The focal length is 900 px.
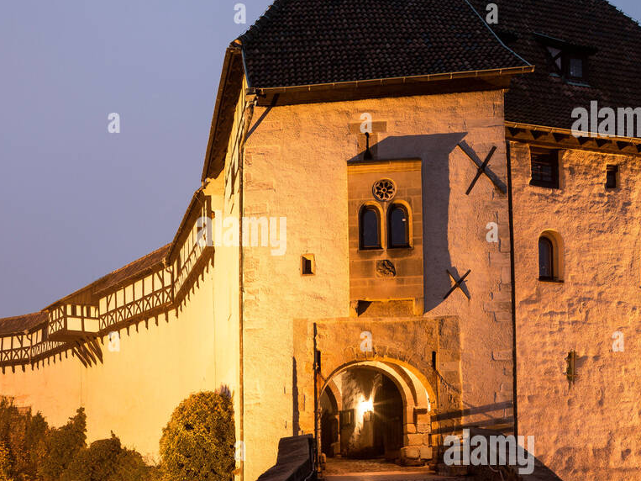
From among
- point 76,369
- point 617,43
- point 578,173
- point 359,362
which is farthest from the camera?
point 76,369

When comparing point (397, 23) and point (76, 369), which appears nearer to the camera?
point (397, 23)

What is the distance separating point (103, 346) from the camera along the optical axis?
28.5 meters

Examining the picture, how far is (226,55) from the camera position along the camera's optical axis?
15.8 meters

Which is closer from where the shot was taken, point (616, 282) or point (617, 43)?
point (616, 282)

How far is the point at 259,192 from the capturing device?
15.1 m

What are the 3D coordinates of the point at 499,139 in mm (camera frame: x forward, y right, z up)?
(15494, 2977, 1689)

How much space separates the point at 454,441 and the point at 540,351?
3085 millimetres

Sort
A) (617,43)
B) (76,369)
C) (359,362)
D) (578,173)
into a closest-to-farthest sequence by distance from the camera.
(359,362) → (578,173) → (617,43) → (76,369)

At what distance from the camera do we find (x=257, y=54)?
15257mm

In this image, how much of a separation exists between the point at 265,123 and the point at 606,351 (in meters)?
7.61

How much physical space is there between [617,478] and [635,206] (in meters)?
5.13

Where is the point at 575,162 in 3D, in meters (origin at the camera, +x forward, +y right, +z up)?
(17.42, 4.74, 1.44)

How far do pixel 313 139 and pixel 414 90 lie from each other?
1859 mm

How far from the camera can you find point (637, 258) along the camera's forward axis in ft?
58.0

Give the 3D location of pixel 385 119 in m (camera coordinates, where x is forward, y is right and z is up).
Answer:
(15.40, 1.07, 2.02)

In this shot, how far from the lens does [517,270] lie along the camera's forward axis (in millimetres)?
16378

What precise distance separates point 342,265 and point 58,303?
55.0ft

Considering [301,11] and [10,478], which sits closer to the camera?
[301,11]

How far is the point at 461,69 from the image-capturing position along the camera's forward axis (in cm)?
1493

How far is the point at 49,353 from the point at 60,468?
4.70 meters

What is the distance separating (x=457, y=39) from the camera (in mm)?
15803

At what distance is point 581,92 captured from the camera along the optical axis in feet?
60.7
